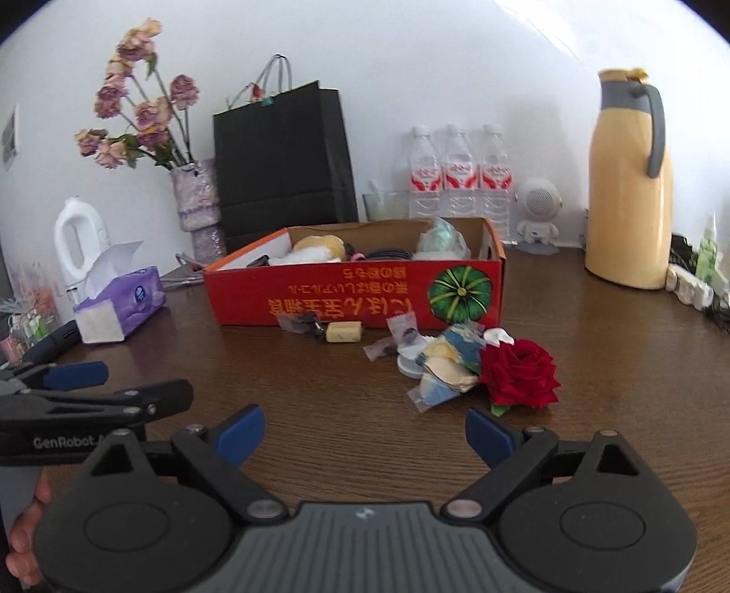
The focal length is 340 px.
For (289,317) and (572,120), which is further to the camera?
(572,120)

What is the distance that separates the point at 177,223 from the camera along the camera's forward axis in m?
0.767

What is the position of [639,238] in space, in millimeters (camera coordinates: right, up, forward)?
(358, 118, 325)

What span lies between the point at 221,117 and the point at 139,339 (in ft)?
1.458

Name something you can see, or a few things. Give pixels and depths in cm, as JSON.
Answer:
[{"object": "red rose", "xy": [520, 374], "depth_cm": 19.5}, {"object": "yellow block", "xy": [343, 332], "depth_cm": 31.2}, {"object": "red cardboard box", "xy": [356, 292], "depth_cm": 31.7}, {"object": "crumpled packet", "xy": [450, 365], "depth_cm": 22.6}, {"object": "small white speaker", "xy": [541, 208], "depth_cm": 48.6}]

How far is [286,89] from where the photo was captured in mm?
538

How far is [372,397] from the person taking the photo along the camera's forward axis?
24.1cm

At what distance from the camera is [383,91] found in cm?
51.6

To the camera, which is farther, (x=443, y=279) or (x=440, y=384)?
(x=443, y=279)

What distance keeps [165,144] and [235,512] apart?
0.733 m

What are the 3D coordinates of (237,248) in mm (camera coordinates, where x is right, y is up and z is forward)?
(-255, 158, 623)

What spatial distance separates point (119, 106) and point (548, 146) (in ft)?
2.901

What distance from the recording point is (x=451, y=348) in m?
0.239

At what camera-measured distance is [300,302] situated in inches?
13.36

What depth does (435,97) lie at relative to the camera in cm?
50.0

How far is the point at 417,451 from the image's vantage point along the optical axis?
19.1cm

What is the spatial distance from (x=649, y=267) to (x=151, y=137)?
852mm

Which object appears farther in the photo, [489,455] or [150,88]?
[150,88]
